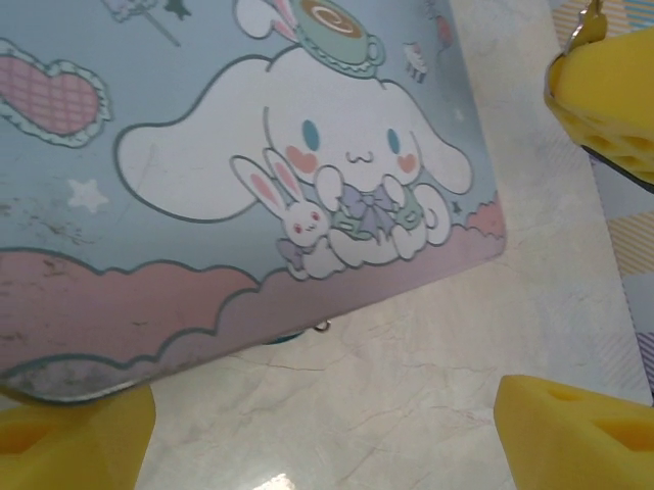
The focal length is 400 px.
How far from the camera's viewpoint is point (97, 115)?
2.72 inches

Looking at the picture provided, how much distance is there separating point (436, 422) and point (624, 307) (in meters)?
0.461

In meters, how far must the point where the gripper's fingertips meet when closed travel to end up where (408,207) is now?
0.062

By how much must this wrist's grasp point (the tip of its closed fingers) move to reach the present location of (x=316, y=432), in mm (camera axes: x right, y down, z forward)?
(-3, 47, 83)

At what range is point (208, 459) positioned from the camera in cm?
14.3

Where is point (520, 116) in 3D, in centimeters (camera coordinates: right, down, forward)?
(21.0, -13.6, 41.8)

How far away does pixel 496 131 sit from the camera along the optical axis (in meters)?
0.368

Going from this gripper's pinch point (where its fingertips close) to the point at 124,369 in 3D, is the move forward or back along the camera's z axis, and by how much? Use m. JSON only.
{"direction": "back", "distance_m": 0.028}

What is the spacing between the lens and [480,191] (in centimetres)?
15.9

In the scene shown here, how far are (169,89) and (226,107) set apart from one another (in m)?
0.012

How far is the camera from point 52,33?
67 mm

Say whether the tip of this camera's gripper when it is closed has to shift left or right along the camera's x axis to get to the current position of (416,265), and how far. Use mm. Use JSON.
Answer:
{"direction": "right", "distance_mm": 28}

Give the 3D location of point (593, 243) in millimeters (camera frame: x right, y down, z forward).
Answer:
(341, -4, 498)

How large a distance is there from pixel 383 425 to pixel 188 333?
161mm

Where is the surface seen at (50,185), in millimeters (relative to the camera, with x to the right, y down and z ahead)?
(-43, -10, 63)

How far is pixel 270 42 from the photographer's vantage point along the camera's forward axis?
0.099 meters

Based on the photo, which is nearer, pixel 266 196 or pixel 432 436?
pixel 266 196

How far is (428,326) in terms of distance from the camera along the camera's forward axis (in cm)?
24.3

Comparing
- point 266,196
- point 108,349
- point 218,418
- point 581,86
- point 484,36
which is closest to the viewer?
point 108,349

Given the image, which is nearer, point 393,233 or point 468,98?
point 393,233

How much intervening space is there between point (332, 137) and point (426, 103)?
0.179 feet

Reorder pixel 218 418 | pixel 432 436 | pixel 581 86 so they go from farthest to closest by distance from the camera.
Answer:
pixel 432 436, pixel 218 418, pixel 581 86

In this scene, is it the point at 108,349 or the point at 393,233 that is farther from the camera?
the point at 393,233

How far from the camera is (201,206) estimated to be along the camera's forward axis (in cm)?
7.9

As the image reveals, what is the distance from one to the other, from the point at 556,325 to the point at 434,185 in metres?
0.312

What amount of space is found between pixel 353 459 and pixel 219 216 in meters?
0.153

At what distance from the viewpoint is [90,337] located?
0.062m
